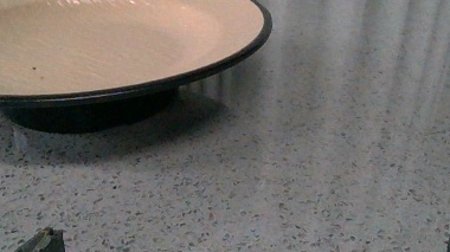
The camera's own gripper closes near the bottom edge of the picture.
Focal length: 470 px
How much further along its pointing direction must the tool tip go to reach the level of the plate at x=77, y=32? About 25.2 cm.
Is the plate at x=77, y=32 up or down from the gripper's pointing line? Down.
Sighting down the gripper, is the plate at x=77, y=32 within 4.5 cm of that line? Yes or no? No.
